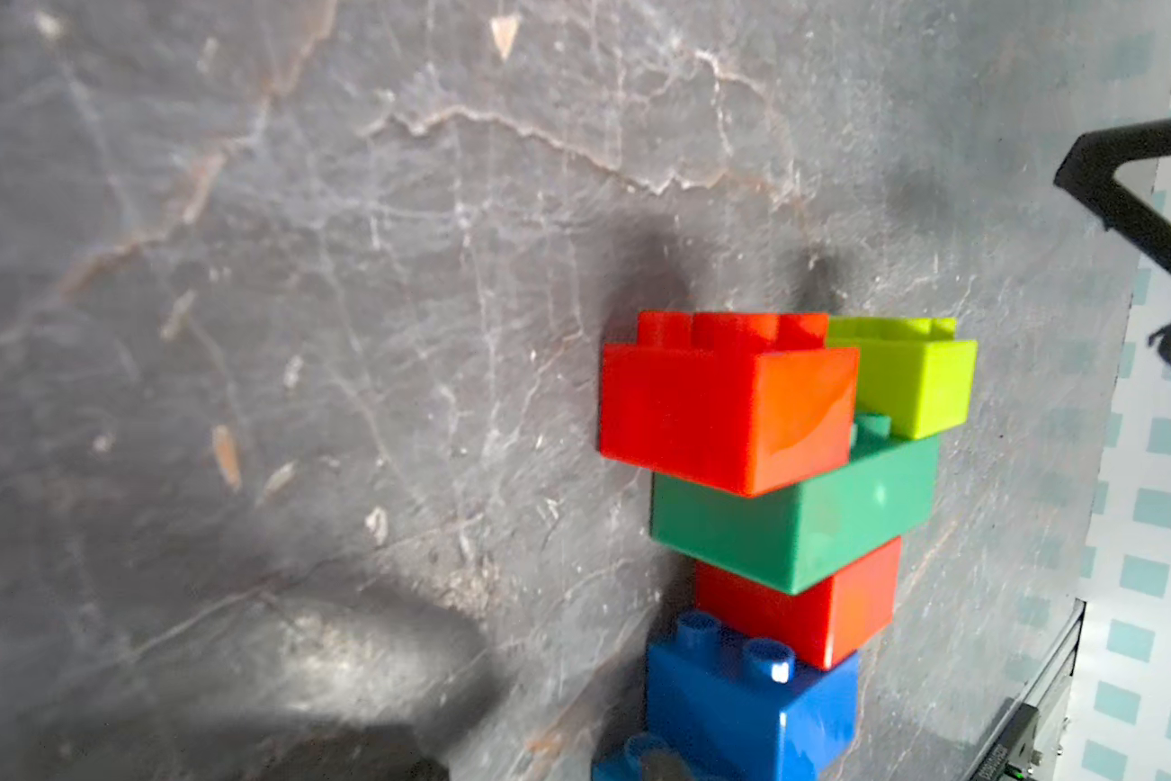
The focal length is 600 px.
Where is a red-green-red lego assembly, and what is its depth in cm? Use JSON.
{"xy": [728, 394], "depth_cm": 9.2}
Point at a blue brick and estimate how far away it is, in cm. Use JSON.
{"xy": [753, 713], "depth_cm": 11.4}
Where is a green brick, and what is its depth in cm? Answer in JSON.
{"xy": [782, 537], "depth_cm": 10.5}
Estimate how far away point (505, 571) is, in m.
0.101
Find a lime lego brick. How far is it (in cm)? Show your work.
Location: (915, 364)
Endpoints: (901, 318), (901, 437)
Apparent size = 437 - 318 = 119 px
Actual size: about 2.5 cm
Depth = focal length * actual size / apparent size = 600 * 2.5 / 119 = 12.6 cm
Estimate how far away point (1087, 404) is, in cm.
43.6
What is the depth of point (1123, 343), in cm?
54.2
